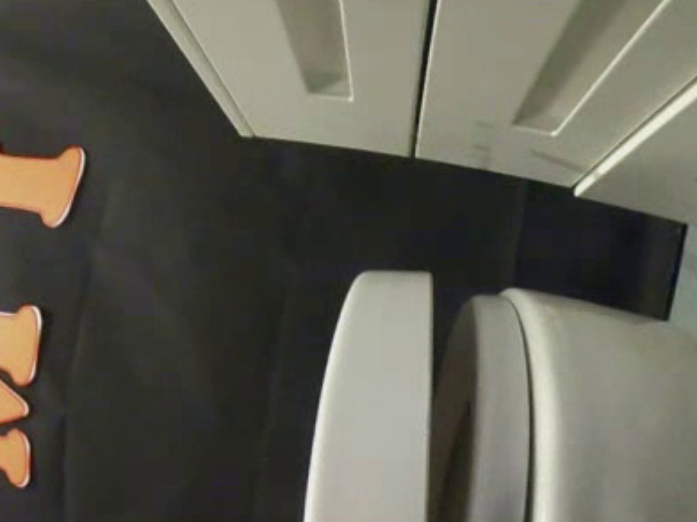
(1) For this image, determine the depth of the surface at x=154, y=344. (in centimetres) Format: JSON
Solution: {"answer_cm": 99.0}
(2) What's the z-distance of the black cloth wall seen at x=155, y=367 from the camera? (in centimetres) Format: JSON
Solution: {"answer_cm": 99.0}
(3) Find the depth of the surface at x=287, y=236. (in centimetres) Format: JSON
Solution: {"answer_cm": 98.5}
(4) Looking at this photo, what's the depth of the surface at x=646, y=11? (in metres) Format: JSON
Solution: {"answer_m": 0.191}
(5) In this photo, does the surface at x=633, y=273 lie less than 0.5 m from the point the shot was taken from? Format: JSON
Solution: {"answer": false}
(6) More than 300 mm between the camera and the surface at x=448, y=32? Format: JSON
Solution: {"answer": false}
